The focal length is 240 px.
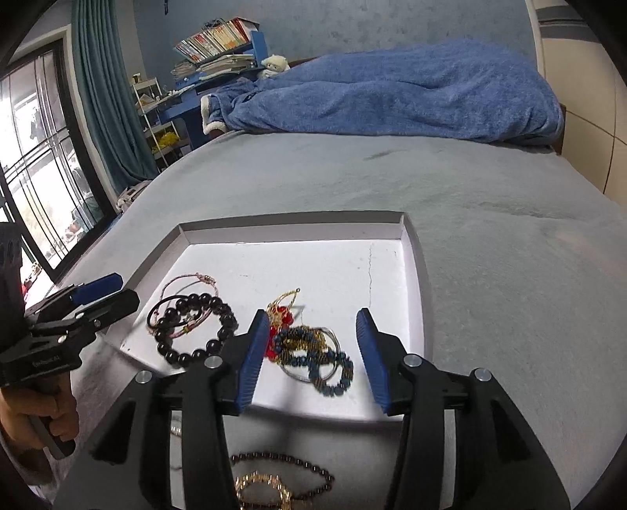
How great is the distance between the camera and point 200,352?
17.1 cm

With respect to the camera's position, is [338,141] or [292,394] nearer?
[292,394]

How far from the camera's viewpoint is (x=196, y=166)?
620mm

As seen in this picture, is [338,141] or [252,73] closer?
[338,141]

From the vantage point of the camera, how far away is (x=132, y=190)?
1.41m

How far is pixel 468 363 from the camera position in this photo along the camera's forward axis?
13.6 centimetres

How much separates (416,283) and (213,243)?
25.1 cm

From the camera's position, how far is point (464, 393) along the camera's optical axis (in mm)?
59

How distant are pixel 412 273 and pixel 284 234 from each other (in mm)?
146

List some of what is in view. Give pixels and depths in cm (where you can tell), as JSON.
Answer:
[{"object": "gold chain", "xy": [263, 485]}, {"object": "shallow white tray", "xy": [314, 259], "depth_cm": 24.7}, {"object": "dark bead strand", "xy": [290, 461]}, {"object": "black bead bracelet", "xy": [220, 310]}, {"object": "pink cord bracelet", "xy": [196, 277]}]

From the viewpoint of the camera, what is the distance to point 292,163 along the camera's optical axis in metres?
0.51

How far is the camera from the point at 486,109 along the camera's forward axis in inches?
18.45

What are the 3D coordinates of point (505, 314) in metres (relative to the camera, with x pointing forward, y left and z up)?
(0.154, -0.169, -0.050)

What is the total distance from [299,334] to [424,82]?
888 millimetres

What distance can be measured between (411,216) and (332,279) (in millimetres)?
143

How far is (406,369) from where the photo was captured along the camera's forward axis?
70mm

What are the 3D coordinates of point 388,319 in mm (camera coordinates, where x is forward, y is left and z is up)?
(180, -62, -49)

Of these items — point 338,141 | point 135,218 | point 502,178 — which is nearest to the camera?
point 502,178
